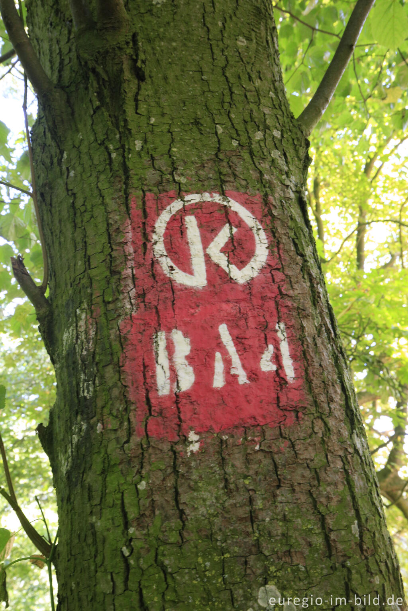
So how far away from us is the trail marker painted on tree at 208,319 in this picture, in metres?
Approximately 0.440m.
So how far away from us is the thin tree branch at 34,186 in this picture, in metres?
Approximately 0.577m.
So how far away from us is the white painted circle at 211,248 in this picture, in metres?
Approximately 0.461m.
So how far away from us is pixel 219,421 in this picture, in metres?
Approximately 0.418m.
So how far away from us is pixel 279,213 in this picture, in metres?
Approximately 0.489m.
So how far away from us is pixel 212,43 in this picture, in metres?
Approximately 0.531m.
